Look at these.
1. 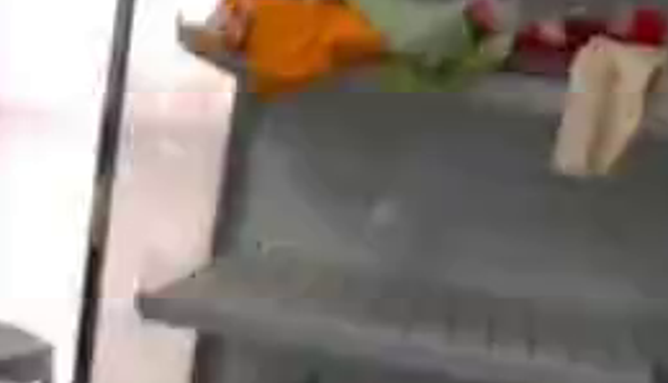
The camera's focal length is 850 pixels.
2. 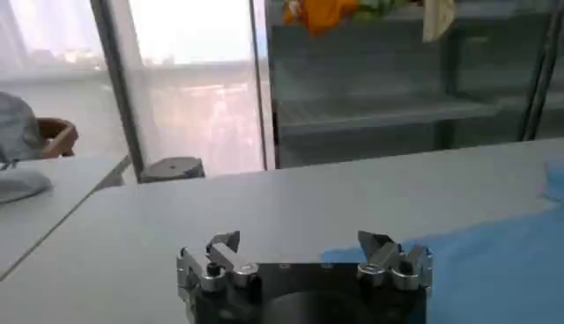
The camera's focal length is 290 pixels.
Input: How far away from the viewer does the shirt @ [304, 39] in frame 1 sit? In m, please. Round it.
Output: 1.1 m.
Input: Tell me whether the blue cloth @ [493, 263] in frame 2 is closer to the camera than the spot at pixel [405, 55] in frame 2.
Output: Yes.
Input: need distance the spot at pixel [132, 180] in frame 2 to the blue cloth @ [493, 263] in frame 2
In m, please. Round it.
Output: 1.7 m.
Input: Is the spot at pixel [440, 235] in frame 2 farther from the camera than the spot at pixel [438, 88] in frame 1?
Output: No.
